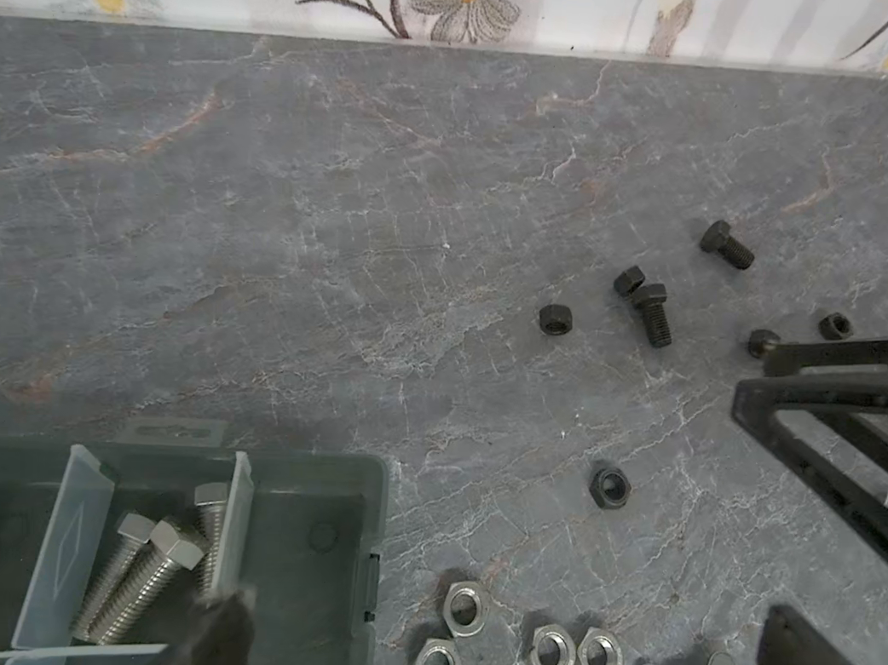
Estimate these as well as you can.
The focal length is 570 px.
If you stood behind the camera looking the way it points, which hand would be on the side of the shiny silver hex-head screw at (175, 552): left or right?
left
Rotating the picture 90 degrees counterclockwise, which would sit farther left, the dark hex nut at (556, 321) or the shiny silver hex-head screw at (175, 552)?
the dark hex nut
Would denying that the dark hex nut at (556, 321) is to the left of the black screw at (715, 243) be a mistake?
yes
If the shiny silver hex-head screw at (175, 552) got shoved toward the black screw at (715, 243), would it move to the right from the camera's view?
yes
